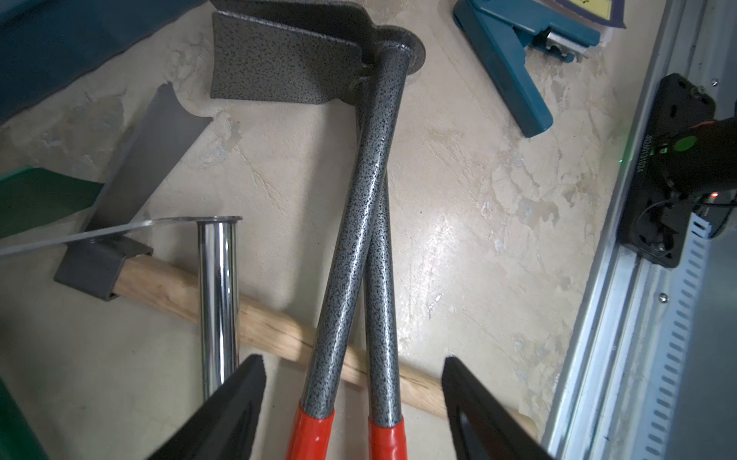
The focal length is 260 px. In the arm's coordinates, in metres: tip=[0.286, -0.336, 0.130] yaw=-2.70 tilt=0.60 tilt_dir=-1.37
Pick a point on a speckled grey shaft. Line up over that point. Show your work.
Speckled grey shaft: at (390, 74)
Going straight down, the gripper lands at: (339, 320)
Error right in the image ≈ 0.032 m
Error up in the image ≈ 0.149 m
Image right, in the arm's axes = (cos(yaw), sin(yaw)) = (cos(-2.70), sin(-2.70)) = (-0.904, -0.427)
Image up, in the arm's axes = (-sin(yaw), cos(yaw)) = (0.427, -0.904)
Move = error right · image right + error up · image up = 0.032 · (-0.904, -0.427) + 0.149 · (0.427, -0.904) = (0.035, -0.148) m
Goal = tip + move = (0.286, -0.336) + (0.035, -0.148) = (0.321, -0.484) m
Length of the move = √(0.035² + (-0.148)²) = 0.152 m
Lined up to begin with (within 0.02 m)? 0.152 ≥ 0.02, so no
